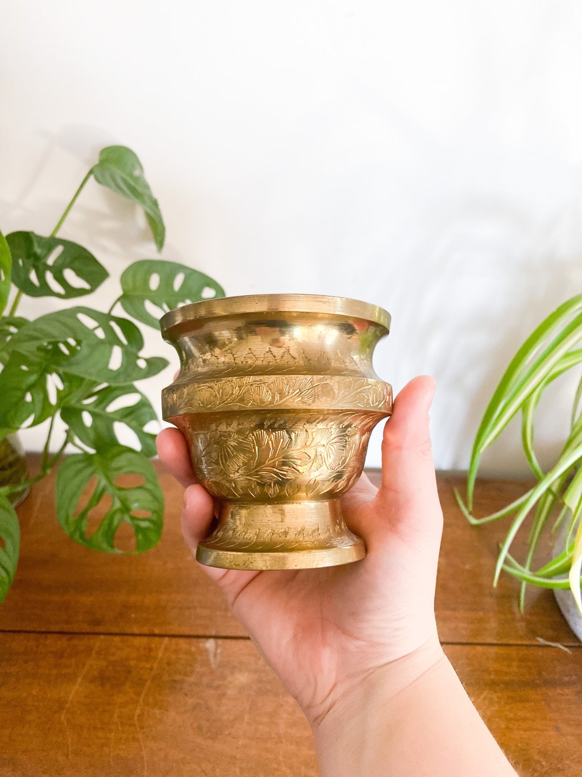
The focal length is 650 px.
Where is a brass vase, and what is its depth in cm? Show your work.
Location: (277, 420)
Edges: (275, 294), (282, 567)
Span in pixels = sqrt((282 - 275)**2 + (567 - 294)**2) = 273 px
Physical span ~ 11.3 cm
Distance from the camera = focal length * physical span / span in pixels = 650 * 11.3 / 273 = 26.9 cm
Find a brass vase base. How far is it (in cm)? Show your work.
Location: (280, 537)
Edges: (198, 544), (359, 537)
Span in pixels = sqrt((359 - 198)**2 + (544 - 537)**2) = 161 px
Physical span ~ 6.9 cm
Distance from the camera = focal length * physical span / span in pixels = 650 * 6.9 / 161 = 27.9 cm
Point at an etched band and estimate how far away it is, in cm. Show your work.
Location: (277, 394)
Edges: (164, 397), (390, 391)
Span in pixels = sqrt((390 - 164)**2 + (397 - 391)**2) = 226 px
Physical span ~ 9.0 cm
Distance from the camera = focal length * physical span / span in pixels = 650 * 9.0 / 226 = 25.9 cm
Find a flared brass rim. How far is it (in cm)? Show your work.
Location: (276, 306)
Edges: (160, 319), (386, 311)
Span in pixels = sqrt((386 - 160)**2 + (319 - 311)**2) = 226 px
Physical span ~ 9.0 cm
Distance from the camera = focal length * physical span / span in pixels = 650 * 9.0 / 226 = 25.9 cm
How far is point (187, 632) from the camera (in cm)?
38.1
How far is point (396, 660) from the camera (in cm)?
30.6
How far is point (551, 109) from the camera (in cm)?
40.3
